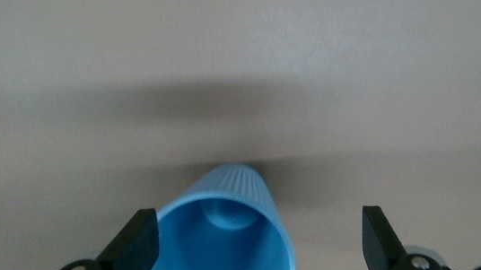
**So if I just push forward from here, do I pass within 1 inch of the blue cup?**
no

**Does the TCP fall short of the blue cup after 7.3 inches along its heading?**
no

